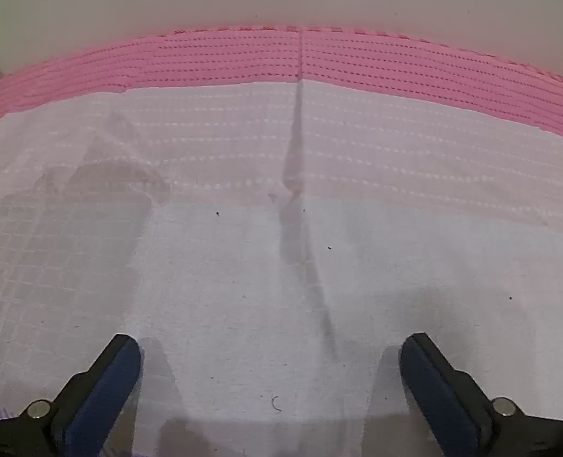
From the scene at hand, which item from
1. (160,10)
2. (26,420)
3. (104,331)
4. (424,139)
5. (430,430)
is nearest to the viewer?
(26,420)

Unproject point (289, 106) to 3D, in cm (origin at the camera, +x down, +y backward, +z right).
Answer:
(-8.3, -21.4, 0.6)

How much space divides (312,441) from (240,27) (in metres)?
0.379

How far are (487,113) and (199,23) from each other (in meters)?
0.315

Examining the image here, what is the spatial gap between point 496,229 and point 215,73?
9.28 inches

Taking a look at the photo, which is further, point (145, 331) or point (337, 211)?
point (337, 211)

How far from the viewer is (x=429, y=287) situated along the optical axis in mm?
127

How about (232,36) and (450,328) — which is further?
(232,36)

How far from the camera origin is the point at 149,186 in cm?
16.4

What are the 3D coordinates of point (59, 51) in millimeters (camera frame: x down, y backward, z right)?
(-242, -323, -293)

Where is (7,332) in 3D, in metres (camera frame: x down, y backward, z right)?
(0.045, -0.106, -0.124)

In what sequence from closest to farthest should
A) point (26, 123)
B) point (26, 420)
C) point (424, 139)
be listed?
1. point (26, 420)
2. point (424, 139)
3. point (26, 123)

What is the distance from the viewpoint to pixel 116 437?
0.086 meters

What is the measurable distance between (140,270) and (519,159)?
25.3cm

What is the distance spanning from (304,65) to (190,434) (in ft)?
0.879

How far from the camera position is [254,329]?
0.378 feet

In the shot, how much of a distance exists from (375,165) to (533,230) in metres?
0.102

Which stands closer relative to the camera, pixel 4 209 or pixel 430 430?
pixel 430 430

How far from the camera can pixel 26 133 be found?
0.210m

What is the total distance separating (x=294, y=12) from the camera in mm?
316

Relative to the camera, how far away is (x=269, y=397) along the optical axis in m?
0.100

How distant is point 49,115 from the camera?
22.4 cm

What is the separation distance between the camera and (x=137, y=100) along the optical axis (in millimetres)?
226
